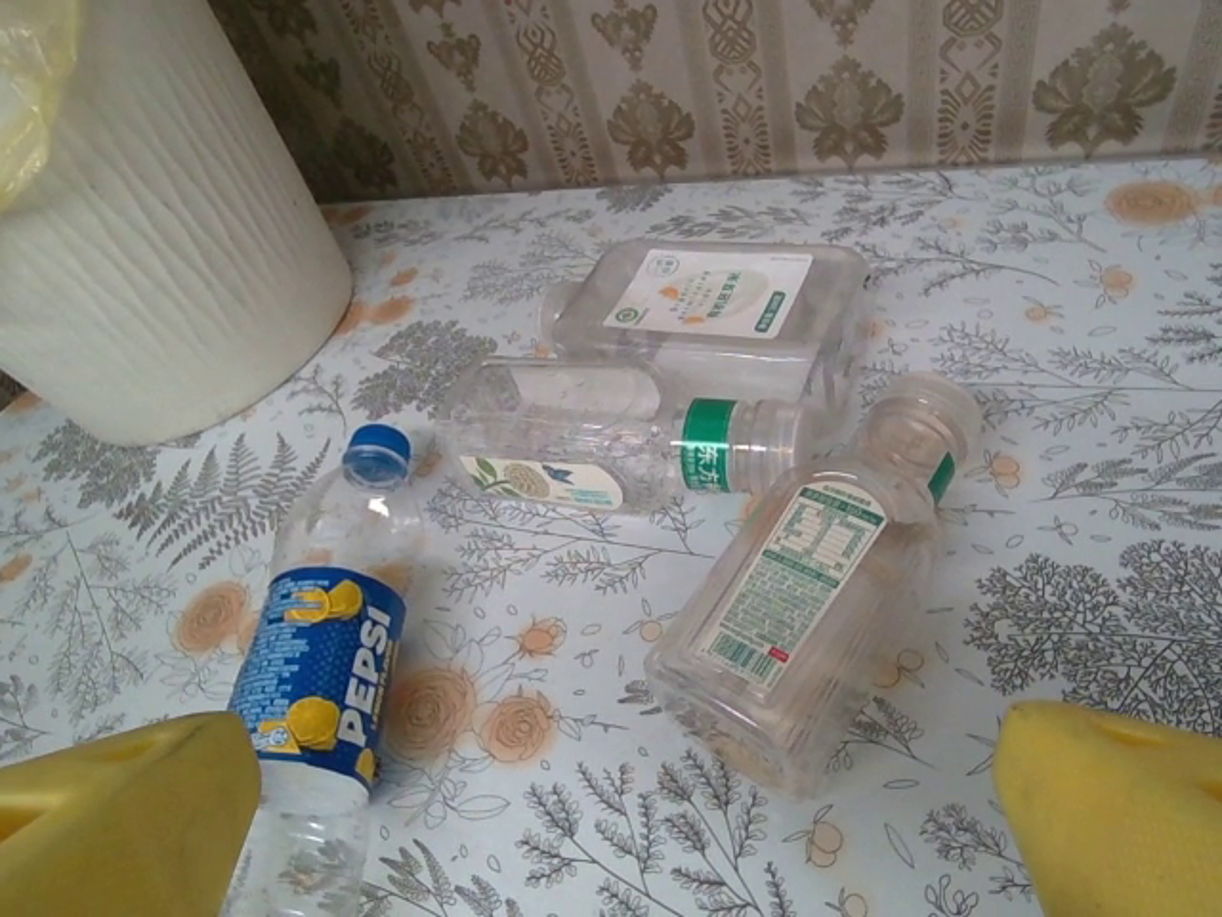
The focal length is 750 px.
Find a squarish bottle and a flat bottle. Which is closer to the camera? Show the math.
Squarish bottle: at (802, 614), depth ≈ 22.6 cm
Flat bottle: at (707, 306), depth ≈ 34.7 cm
Comparison: 22.6 < 34.7
Answer: squarish bottle
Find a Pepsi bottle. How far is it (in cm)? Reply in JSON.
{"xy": [325, 669], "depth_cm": 26.6}
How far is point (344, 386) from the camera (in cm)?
47.5
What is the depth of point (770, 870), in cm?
23.5
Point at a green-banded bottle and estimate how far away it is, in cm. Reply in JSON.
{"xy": [611, 449], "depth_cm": 31.0}
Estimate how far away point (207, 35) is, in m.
0.41
